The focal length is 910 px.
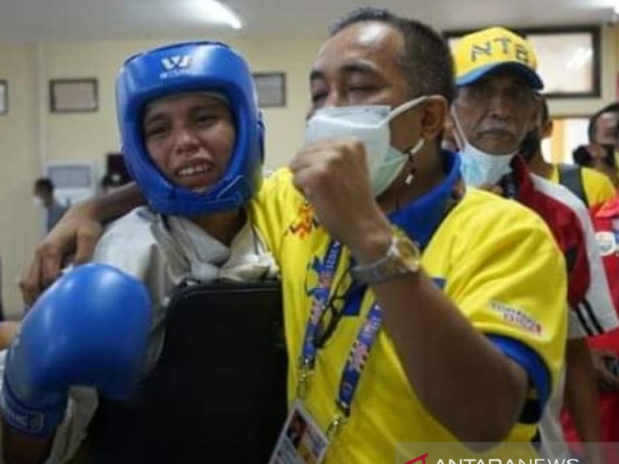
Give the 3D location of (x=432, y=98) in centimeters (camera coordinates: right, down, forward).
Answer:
(19, -21, 141)

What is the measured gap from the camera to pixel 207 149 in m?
1.38

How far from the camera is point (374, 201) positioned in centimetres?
113

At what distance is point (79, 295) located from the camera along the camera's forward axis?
1086 mm

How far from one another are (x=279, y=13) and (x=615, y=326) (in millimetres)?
6805

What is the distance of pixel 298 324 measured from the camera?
1.33m

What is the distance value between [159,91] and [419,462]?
2.16 ft

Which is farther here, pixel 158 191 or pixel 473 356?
pixel 158 191

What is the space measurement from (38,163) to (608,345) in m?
8.10

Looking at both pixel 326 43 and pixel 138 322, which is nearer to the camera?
pixel 138 322

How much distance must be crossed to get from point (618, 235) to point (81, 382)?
2020mm

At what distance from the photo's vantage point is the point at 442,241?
1.29 meters

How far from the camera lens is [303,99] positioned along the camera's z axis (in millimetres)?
9536

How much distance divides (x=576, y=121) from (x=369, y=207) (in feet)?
28.2

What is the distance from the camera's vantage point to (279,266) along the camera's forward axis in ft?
4.67

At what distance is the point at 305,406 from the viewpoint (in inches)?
50.6

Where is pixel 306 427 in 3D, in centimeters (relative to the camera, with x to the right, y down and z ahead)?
(0, 27, 127)

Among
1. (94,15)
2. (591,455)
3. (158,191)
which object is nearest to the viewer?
(158,191)

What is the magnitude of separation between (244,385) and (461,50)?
1365 millimetres

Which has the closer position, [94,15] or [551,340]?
[551,340]

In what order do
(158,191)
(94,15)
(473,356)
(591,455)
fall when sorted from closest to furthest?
(473,356), (158,191), (591,455), (94,15)

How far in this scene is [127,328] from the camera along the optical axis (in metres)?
1.08

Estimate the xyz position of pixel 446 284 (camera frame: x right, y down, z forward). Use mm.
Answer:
(185, 71, 1236)
